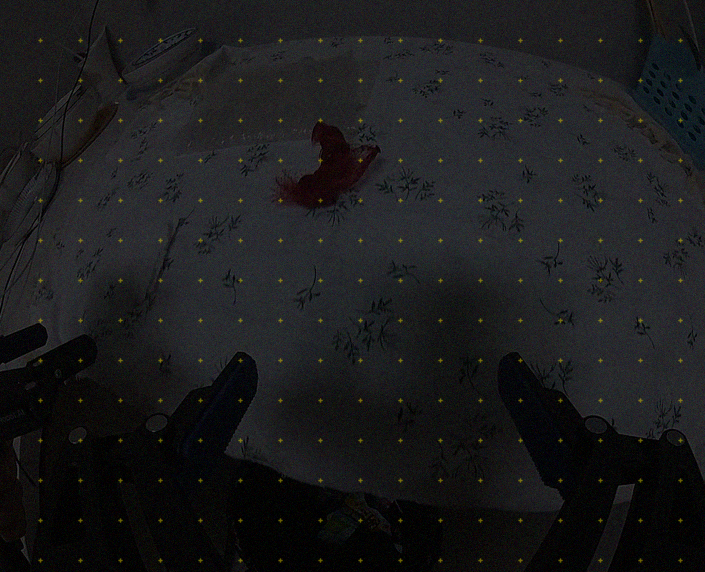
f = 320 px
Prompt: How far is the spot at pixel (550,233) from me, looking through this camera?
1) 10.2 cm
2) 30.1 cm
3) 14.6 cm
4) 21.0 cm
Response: 4

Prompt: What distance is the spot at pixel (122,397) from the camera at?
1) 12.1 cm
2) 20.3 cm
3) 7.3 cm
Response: 2

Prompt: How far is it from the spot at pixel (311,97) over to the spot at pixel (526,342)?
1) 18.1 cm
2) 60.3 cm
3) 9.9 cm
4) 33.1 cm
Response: 4

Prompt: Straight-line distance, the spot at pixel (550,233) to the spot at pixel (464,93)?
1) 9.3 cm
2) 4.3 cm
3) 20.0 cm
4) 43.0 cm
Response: 3

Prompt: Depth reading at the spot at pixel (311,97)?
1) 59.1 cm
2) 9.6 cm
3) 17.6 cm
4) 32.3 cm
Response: 4

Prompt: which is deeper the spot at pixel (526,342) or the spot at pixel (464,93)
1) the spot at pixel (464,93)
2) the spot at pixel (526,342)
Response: 1

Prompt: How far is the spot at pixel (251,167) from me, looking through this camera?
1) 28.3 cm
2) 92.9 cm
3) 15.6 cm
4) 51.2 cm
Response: 1

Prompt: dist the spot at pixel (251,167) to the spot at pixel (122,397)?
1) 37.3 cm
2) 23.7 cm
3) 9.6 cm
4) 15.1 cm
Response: 2

